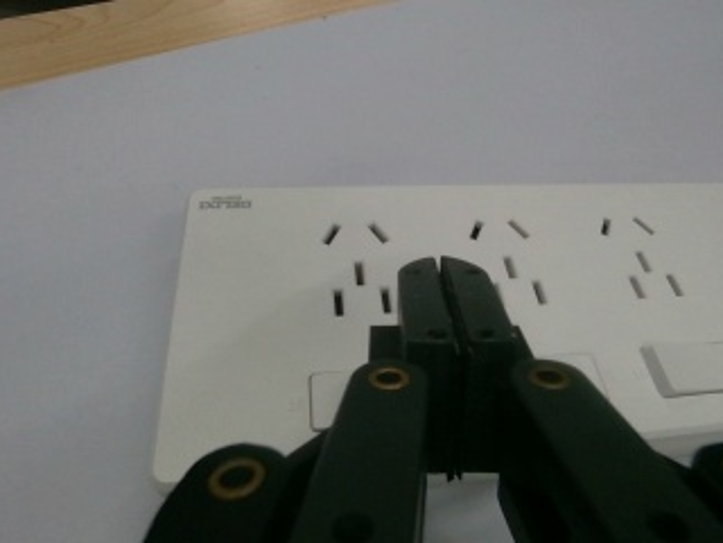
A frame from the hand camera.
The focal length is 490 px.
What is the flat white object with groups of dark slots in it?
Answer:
It is a white power strip with several sockets.
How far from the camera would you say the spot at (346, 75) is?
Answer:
~23.1 centimetres.
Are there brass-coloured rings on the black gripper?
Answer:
Yes, there are.
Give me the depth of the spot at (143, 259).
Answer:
~16.2 centimetres.
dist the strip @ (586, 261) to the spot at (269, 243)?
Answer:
~9.3 centimetres.
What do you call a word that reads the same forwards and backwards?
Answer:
A palindrome
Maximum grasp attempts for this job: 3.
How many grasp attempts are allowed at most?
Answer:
At most 3 grasp attempts are allowed.
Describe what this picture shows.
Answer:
A black gripper with closed jaws is positioned over a white multi-socket panel lying on a pale surface.
